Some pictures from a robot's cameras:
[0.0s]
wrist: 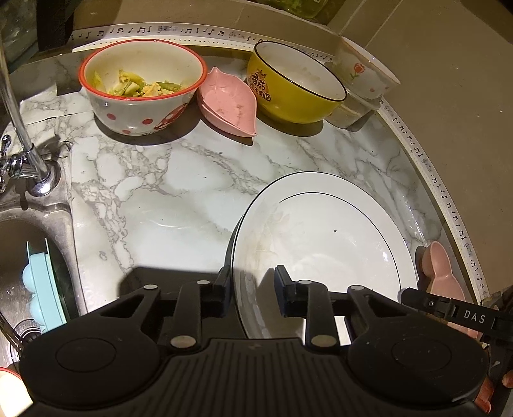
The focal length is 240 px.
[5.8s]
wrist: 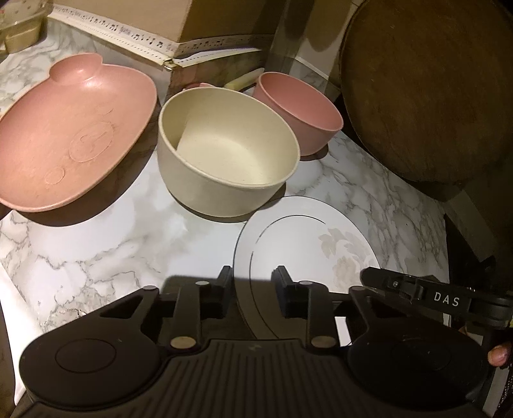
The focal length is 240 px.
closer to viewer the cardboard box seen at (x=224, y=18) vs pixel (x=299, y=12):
cardboard box seen at (x=224, y=18)
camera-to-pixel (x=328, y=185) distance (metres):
0.273
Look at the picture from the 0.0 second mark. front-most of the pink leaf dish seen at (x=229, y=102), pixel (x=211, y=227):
pixel (x=211, y=227)
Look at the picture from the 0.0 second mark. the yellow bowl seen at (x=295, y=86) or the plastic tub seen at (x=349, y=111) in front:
yellow bowl
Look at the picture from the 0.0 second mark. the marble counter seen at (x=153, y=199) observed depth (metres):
0.181
